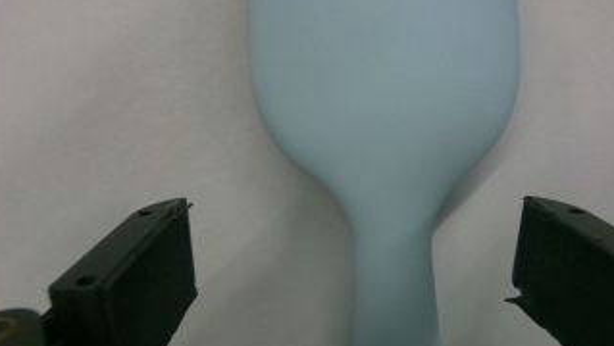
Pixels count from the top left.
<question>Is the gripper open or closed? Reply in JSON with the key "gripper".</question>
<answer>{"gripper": "open"}</answer>
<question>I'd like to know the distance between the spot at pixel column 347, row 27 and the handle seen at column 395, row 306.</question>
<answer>About 60 millimeters.</answer>
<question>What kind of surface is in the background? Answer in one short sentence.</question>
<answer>It is a plain, pale whitish surface.</answer>
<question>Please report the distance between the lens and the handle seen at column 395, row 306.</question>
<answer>About 88 millimeters.</answer>
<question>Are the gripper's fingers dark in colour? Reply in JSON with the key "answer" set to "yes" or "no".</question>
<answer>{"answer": "yes"}</answer>
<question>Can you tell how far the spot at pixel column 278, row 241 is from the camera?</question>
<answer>About 136 millimeters.</answer>
